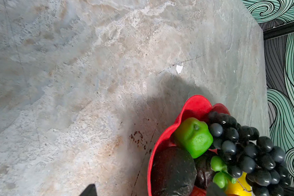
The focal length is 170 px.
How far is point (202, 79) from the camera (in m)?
0.347
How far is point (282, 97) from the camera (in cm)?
69.8
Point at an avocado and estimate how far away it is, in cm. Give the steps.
Location: (172, 178)
Edges: (151, 175), (193, 185)
Size in pixels = sqrt((193 - 151)**2 + (185 - 175)**2) = 43 px
Actual size ~ 4.9 cm
Distance from the camera = focal length * actual size / size in pixels = 170 * 4.9 / 43 = 19.4 cm
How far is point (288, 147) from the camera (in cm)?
66.1
